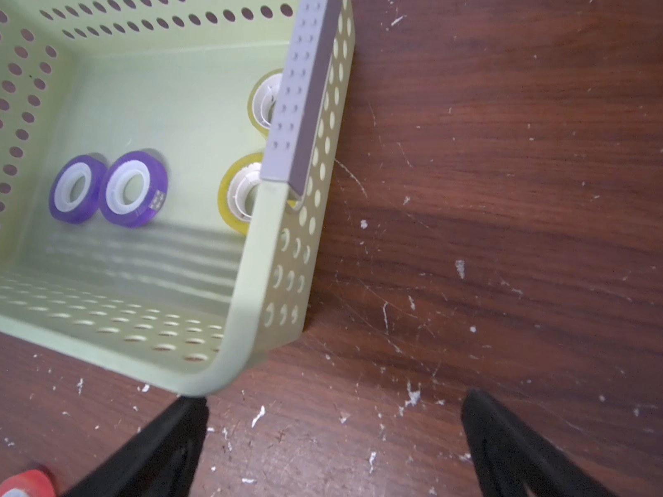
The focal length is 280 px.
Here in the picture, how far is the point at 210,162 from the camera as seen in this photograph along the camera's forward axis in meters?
0.205

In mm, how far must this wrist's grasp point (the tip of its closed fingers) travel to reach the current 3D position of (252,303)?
45

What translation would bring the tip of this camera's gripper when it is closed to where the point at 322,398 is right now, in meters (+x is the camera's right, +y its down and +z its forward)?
(-0.008, 0.027, 0.061)

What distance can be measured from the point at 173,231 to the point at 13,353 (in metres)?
0.167

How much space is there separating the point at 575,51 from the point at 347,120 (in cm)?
13.1

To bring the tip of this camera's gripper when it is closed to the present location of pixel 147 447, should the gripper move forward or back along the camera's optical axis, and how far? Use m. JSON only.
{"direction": "back", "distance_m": 0.029}

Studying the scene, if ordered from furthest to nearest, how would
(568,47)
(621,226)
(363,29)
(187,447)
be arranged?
(363,29), (568,47), (621,226), (187,447)

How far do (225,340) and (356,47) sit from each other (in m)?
0.198

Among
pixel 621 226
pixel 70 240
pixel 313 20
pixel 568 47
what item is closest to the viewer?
pixel 313 20

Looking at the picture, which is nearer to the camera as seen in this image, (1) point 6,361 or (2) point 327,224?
(2) point 327,224

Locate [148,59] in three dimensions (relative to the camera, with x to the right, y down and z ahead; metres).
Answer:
(-0.157, -0.151, 0.234)

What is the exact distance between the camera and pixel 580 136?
0.152 meters

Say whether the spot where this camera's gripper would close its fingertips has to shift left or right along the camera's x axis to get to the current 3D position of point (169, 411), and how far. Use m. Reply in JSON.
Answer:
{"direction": "left", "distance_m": 0.048}

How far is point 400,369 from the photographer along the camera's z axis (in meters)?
0.149

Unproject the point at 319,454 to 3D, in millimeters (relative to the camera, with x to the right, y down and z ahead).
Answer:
(-7, 104, 149)

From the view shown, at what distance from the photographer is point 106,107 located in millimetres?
241

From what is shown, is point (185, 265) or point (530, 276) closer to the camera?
point (530, 276)

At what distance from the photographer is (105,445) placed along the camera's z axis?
0.179m

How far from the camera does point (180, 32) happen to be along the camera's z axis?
0.211 metres

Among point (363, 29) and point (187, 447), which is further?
point (363, 29)

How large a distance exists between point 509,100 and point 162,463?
219mm

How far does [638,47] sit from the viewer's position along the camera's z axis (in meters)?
0.154

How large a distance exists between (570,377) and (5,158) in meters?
0.408

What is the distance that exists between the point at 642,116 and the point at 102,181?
0.353 meters

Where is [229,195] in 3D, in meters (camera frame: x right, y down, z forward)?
(-0.067, -0.032, 0.180)

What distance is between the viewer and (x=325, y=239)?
0.172 meters

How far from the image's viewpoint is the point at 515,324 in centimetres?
14.1
